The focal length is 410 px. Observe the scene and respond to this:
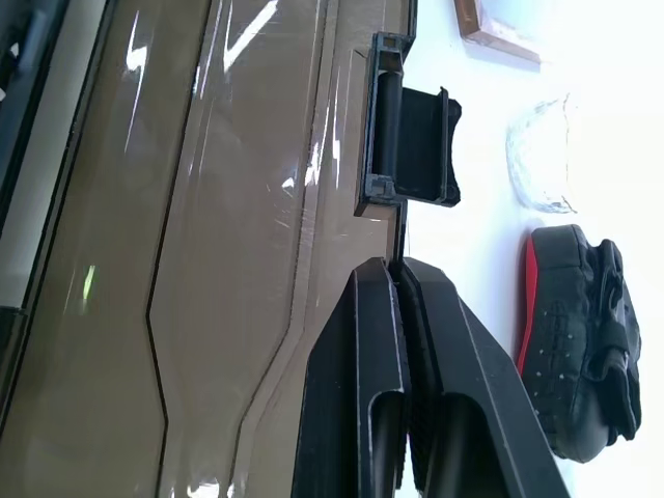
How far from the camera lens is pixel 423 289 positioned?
0.07 meters

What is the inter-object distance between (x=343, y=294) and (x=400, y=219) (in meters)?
0.03

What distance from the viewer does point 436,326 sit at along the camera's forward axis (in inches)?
2.58

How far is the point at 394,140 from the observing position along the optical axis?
3.86 inches

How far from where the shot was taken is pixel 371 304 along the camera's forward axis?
7.0cm

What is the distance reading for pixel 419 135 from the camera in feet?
0.33

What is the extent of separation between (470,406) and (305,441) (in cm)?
2.3

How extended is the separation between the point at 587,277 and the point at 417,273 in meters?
0.30

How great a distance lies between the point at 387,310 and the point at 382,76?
0.208ft

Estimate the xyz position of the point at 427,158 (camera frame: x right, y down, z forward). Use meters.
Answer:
(0.025, -0.022, 0.101)

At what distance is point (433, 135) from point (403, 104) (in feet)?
0.04

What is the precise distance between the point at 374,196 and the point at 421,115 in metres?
0.03

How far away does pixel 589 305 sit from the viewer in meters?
0.31

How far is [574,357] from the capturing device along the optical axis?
29.8 cm

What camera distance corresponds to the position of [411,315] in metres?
0.07

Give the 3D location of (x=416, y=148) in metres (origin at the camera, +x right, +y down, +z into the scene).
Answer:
(0.022, -0.025, 0.101)

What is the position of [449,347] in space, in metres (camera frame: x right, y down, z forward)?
(0.019, 0.015, 0.062)

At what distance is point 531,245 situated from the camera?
13.22 inches
